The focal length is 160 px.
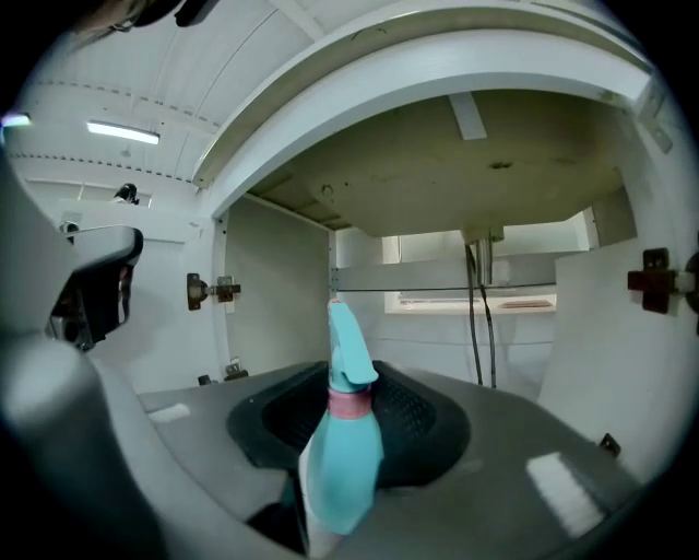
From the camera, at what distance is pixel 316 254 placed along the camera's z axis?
1.820ft

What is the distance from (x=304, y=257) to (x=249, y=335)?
0.273m

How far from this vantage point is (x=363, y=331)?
2.013ft

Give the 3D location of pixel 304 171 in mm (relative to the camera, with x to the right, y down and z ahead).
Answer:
(-58, -138, 185)

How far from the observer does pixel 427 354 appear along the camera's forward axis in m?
0.493

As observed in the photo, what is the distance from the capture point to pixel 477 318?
41.6 centimetres

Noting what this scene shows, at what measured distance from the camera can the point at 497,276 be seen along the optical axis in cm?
35.7

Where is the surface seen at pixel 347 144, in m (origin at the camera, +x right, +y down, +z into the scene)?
(-0.002, -0.147, 0.151)

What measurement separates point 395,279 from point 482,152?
0.415 m

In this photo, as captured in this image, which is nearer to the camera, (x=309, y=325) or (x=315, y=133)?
(x=315, y=133)

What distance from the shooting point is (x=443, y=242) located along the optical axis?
0.579 metres

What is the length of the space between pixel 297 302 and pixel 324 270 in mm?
169

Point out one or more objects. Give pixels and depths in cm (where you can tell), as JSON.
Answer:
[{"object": "bottle", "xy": [343, 448]}, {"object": "open cabinet", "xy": [437, 318], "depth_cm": 48.1}]

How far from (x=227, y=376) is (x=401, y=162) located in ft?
1.523

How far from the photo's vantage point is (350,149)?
15.5cm

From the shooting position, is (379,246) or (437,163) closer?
(437,163)

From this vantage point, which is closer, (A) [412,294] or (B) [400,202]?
(B) [400,202]

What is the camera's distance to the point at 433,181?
0.572ft
